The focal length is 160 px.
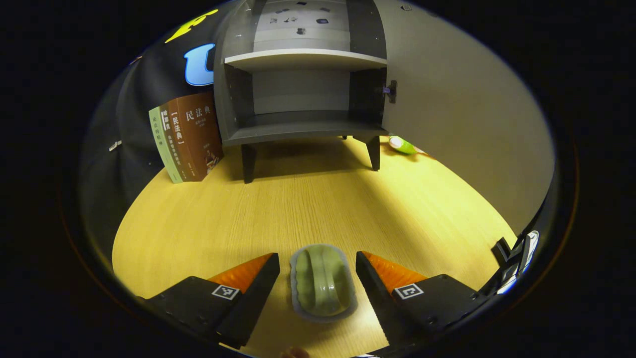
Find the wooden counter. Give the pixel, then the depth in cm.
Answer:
(307,209), 28.9 cm

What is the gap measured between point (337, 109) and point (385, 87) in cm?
26.9

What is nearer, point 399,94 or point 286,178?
point 399,94

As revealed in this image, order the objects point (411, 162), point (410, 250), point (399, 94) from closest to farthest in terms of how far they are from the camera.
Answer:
point (410, 250) → point (399, 94) → point (411, 162)

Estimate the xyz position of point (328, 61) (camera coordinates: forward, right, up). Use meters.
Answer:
(0.281, 0.025, 0.322)

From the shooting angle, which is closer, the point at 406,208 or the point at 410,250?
the point at 410,250

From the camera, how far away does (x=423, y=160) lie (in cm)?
47.0

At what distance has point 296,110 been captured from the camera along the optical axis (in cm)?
51.5

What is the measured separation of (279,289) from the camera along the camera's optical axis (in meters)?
0.157

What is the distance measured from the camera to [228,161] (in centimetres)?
45.8

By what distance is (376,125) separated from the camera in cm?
35.1

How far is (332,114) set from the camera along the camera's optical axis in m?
0.452

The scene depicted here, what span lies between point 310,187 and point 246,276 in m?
0.262

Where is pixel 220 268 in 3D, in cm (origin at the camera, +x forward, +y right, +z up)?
(16.9, -14.8, -15.4)

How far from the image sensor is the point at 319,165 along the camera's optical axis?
422 millimetres

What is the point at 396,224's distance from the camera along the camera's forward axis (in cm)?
25.3

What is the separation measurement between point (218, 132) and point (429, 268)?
2.199 ft

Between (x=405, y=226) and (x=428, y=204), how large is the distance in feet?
0.339

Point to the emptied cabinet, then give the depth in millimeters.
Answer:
(302, 94), 486 millimeters
